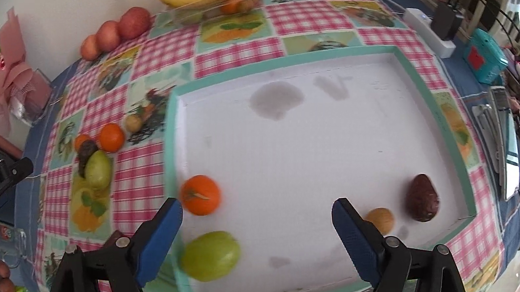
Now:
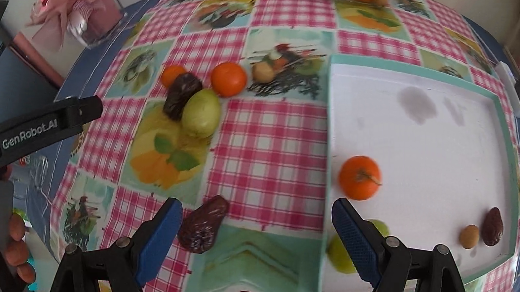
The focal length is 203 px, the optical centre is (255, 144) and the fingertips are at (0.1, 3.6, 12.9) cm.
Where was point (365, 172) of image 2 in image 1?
[190, 192]
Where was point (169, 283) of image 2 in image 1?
out of view
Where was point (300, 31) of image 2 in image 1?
[164, 72]
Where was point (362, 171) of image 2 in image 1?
[189, 191]
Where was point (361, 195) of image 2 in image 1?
[200, 211]
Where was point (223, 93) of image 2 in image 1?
[110, 150]
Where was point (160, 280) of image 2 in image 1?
out of view
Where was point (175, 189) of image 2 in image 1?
[98, 231]
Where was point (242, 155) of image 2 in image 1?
[128, 195]
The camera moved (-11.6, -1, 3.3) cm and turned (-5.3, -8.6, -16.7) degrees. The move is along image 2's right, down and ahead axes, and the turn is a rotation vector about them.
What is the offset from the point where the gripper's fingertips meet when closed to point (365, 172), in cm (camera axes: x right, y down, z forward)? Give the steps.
In image 1: (190, 192)
Lens distortion: too large to triangulate
Depth by eye ≈ 13.4 cm
Right of the camera ≈ 8.1 cm
Down from the camera ≈ 2.1 cm
Offset = (right, down, depth) - fingertips = (8.1, 2.1, 13.4) - (0.1, 3.6, 12.9) = (8.0, -1.5, 0.5) cm
Between the fingers? no
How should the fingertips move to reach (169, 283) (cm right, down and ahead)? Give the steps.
In image 1: out of view, so can't triangulate
Depth by eye ≈ 15.1 cm
Right of the camera ≈ -8.4 cm
Down from the camera ≈ 13.5 cm
Offset = (right, down, depth) - fingertips = (-8.4, 13.5, 15.1) - (0.1, 3.6, 12.9) = (-8.5, 9.9, 2.2) cm
Between the fingers? no
